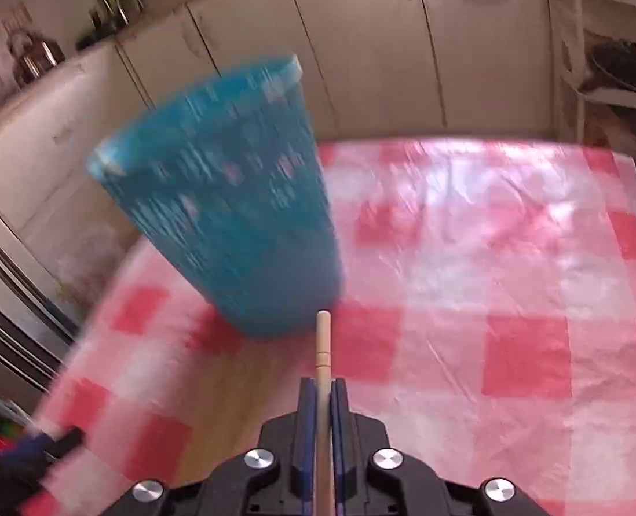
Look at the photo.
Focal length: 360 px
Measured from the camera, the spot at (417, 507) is 5.5 centimeters away.
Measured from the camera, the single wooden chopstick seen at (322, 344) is 13.1 centimeters away.
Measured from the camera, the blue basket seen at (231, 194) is 16.2 centimeters away.
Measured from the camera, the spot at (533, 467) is 12.9 centimeters away.
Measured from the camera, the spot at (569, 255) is 20.9 centimeters away.
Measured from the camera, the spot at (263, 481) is 6.7 centimeters away.
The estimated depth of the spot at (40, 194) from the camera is 87.4 centimeters.
